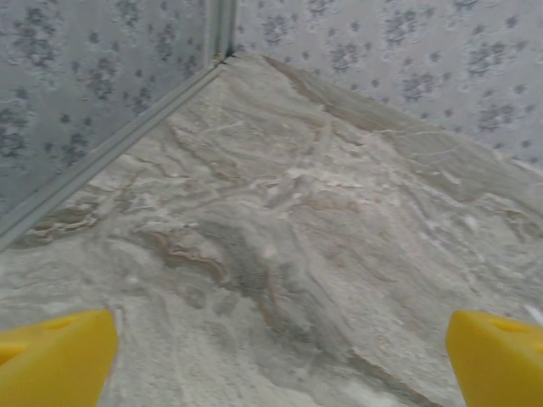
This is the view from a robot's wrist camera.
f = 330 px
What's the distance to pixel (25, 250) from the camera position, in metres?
0.258 m
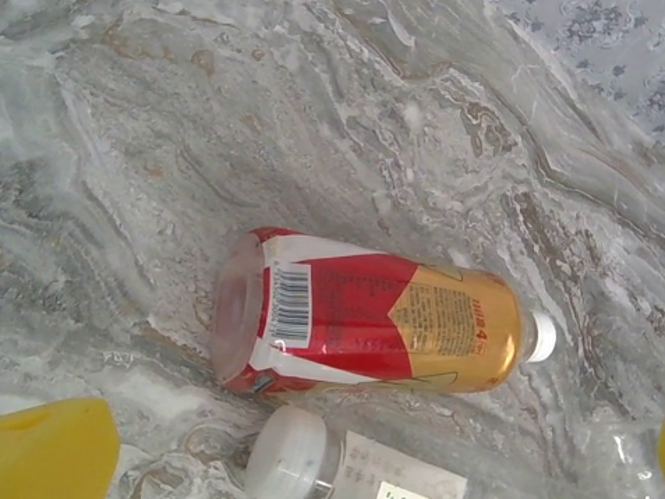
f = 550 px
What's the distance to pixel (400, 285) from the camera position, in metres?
0.241 m
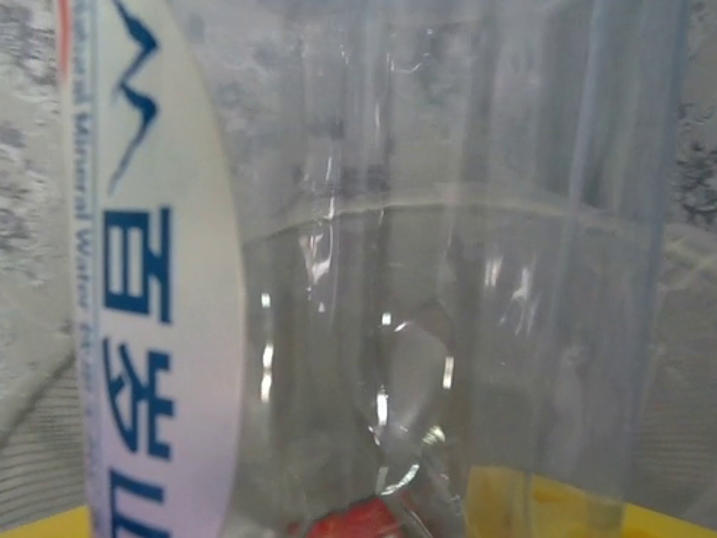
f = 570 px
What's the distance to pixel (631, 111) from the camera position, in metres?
0.292 m
